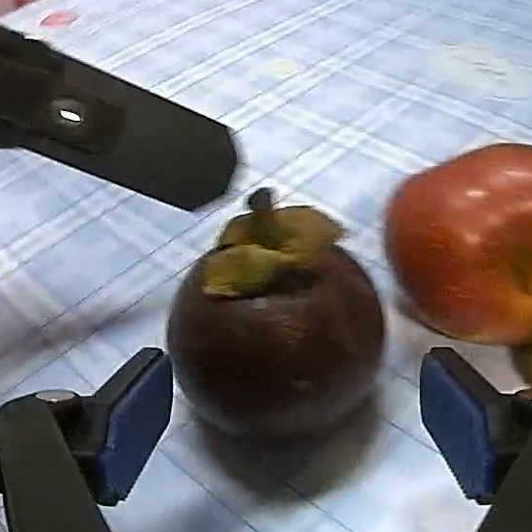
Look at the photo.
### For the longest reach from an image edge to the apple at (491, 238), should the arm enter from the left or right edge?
left

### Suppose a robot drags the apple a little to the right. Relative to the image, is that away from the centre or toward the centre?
away from the centre

